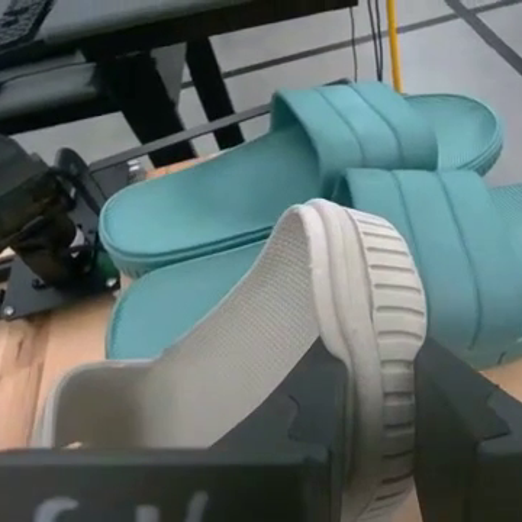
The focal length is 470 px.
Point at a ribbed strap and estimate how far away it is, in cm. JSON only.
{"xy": [438, 208], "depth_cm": 22.8}
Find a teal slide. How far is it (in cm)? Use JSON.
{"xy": [196, 212], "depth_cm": 29.2}
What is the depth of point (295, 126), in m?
0.327
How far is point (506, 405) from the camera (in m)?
0.069
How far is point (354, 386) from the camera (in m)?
0.089
